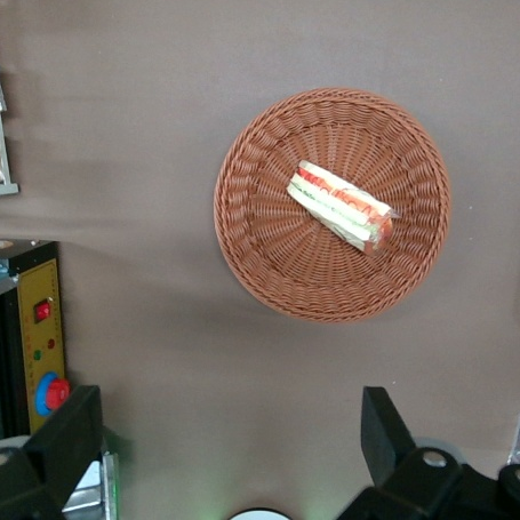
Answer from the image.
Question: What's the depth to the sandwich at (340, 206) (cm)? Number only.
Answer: 51

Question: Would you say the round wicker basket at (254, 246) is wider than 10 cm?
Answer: Yes.

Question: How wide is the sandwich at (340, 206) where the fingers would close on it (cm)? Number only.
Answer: 6

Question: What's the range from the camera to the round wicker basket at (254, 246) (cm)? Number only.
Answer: 60

